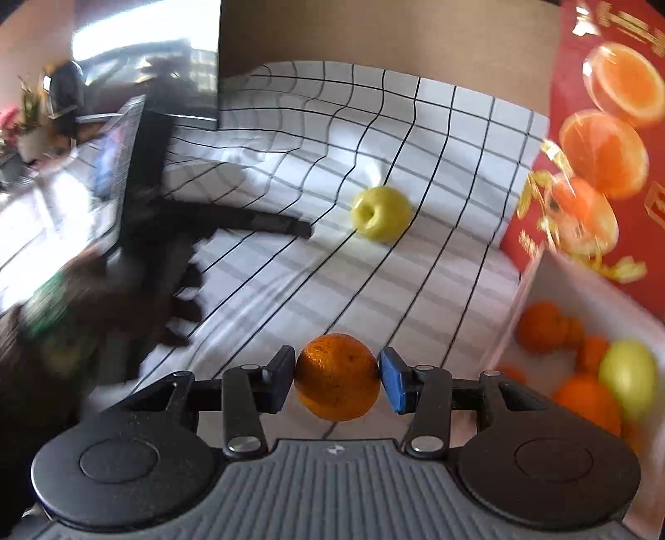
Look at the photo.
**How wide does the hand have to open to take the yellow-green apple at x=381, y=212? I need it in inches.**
2.4 inches

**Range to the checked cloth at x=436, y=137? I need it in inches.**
13.3 inches

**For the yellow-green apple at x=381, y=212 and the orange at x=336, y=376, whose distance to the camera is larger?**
the yellow-green apple

